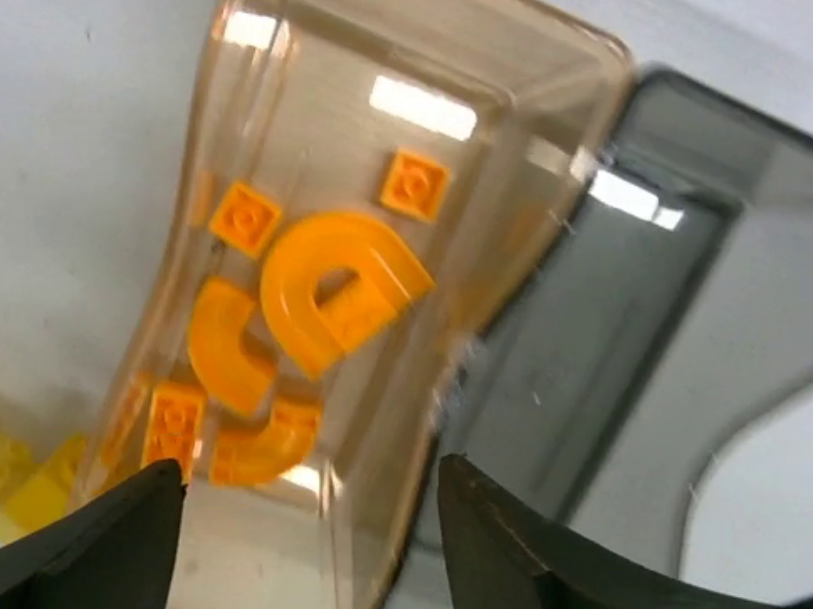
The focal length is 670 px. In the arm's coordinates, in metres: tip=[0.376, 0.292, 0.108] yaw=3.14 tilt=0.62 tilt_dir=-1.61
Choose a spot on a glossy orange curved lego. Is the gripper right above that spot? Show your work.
Glossy orange curved lego: at (316, 333)
Spot straight below the gripper: (311, 396)
Offset right in the image ≈ 0.002 m
Offset up in the image ≈ 0.022 m
Image right, in the arm's axes = (cos(yaw), sin(yaw)) = (cos(3.14), sin(3.14)) = (-1.000, 0.002)
Image up, in the arm's axes = (-sin(yaw), cos(yaw)) = (-0.002, -1.000)
Move = offset right × image right + offset up × image up = 0.002 × (-1.000, 0.002) + 0.022 × (-0.002, -1.000) = (-0.002, -0.022) m
Target = tip + move = (0.376, 0.292) + (-0.002, -0.022) = (0.374, 0.270) m
Distance to move = √((-0.002)² + (-0.022)²) = 0.022 m
Lined up (within 0.02 m)? 0.022 ≥ 0.02, so no
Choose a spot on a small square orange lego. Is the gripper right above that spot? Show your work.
Small square orange lego: at (417, 182)
Spot straight below the gripper: (311, 396)
Offset right in the image ≈ 0.032 m
Offset up in the image ≈ 0.065 m
Image right, in the arm's axes = (cos(yaw), sin(yaw)) = (cos(3.14), sin(3.14)) = (-1.000, 0.002)
Image up, in the arm's axes = (-sin(yaw), cos(yaw)) = (-0.002, -1.000)
Move = offset right × image right + offset up × image up = 0.032 × (-1.000, 0.002) + 0.065 × (-0.002, -1.000) = (-0.032, -0.065) m
Target = tip + move = (0.376, 0.292) + (-0.032, -0.065) = (0.344, 0.227) m
Distance to move = √((-0.032)² + (-0.065)²) = 0.072 m
Lined up (within 0.02 m)? 0.072 ≥ 0.02, so no
